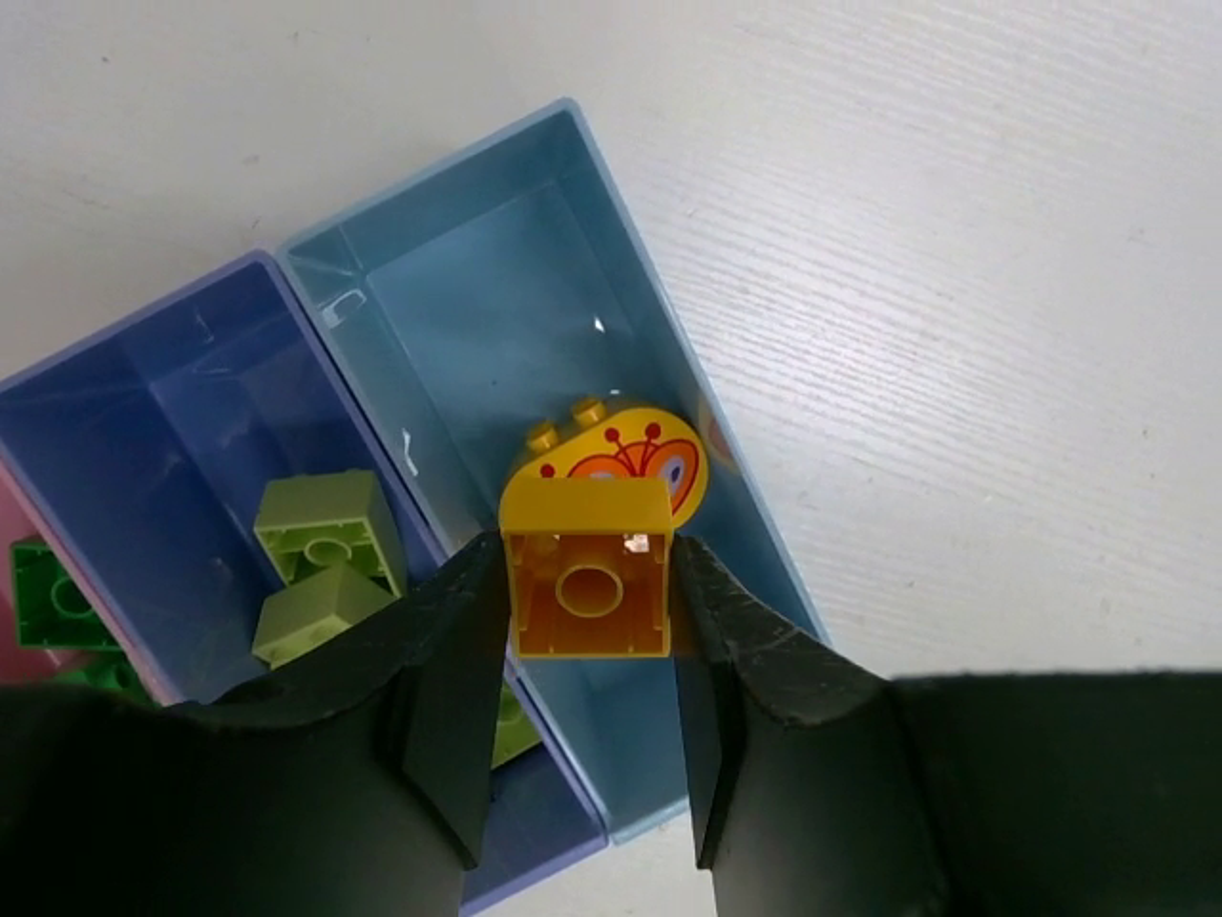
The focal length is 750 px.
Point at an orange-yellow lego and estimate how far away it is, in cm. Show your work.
Location: (596, 505)
Endpoints: (501, 529), (674, 529)
Apparent size = 674 - 501 = 173 px
True size: about 3.2 cm
Distance from the camera = focal length * true size / apparent size = 750 * 3.2 / 173 = 13.9 cm
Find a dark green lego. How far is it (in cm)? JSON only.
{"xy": [58, 619], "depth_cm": 21.7}
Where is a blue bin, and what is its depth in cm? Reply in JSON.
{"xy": [485, 295], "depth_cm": 23.3}
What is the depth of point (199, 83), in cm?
21.8
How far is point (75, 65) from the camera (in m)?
0.215
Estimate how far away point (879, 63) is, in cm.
23.6
